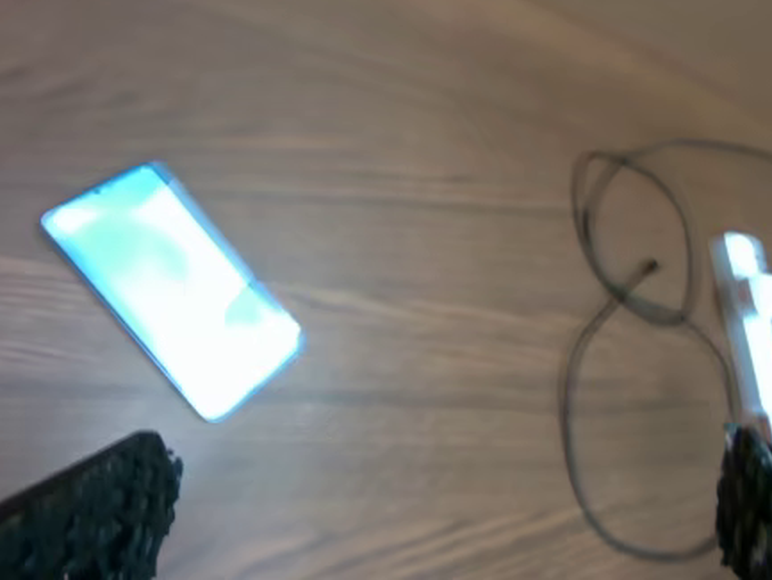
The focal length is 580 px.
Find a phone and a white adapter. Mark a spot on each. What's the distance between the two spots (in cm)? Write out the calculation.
Phone: at (157, 261), depth: about 36.1 cm
White adapter: at (756, 293), depth: about 64.1 cm
Offset in the image plane: about 52.3 cm
Depth offset = 64.1 - 36.1 = 28.0 cm
Straight-line distance = sqrt(offset in the image plane^2 + depth offset^2) = sqrt(52.3^2 + 28.0^2) = 59.3 cm
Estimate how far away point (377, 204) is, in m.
0.470
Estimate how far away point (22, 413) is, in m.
0.310
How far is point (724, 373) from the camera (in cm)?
64.9
